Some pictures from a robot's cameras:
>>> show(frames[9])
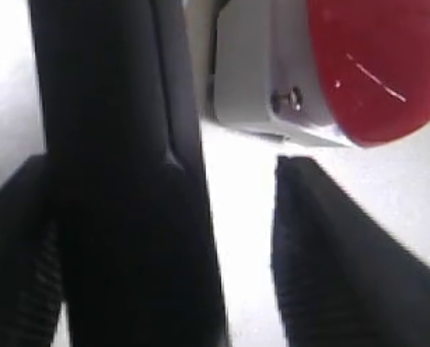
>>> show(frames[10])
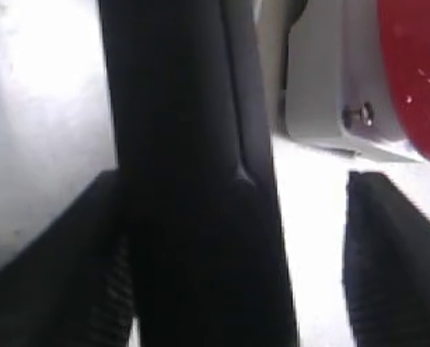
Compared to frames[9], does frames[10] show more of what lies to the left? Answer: Yes.
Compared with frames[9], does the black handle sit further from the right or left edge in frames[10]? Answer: Left.
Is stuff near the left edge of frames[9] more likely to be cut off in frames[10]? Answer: No.
